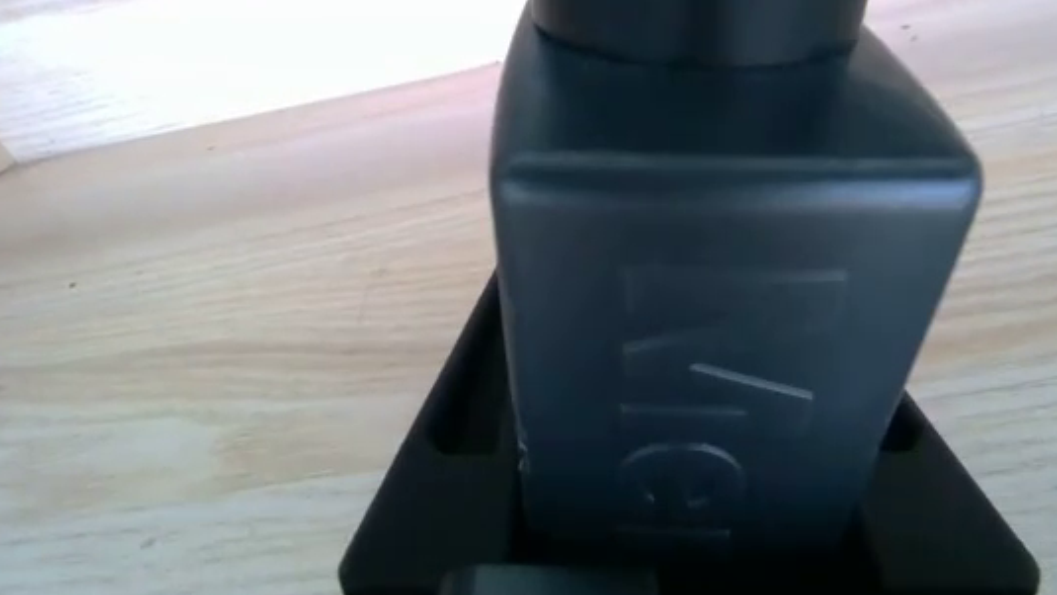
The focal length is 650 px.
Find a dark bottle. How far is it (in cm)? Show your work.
Position in the image: (735, 167)
Endpoints: (496, 242), (961, 242)
Size in the image = 961 - 496 = 465 px
Actual size ~ 3.7 cm
Depth = focal length * actual size / size in the image = 650 * 3.7 / 465 = 5.2 cm
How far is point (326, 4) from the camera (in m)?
0.365
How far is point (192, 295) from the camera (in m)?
0.240
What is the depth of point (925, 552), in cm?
6.9
